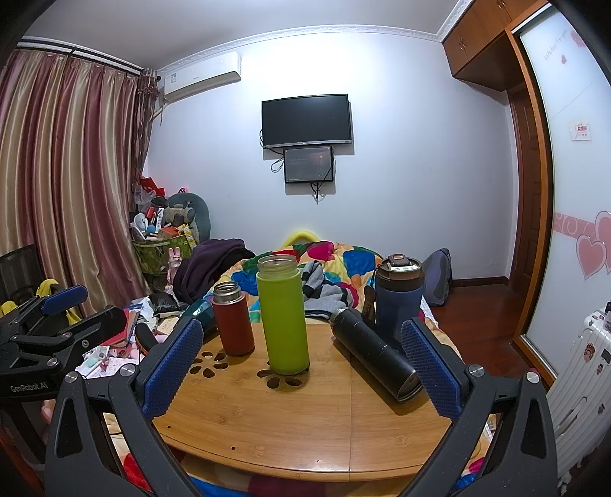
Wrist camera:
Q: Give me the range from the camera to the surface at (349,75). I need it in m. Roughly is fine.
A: 1.61m
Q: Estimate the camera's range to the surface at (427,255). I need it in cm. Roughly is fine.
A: 195cm
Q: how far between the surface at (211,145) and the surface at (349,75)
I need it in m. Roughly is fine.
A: 1.43m
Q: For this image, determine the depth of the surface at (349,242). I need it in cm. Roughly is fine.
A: 204cm
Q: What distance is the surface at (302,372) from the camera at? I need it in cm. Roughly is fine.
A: 34cm
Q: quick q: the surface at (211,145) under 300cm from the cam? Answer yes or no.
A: yes
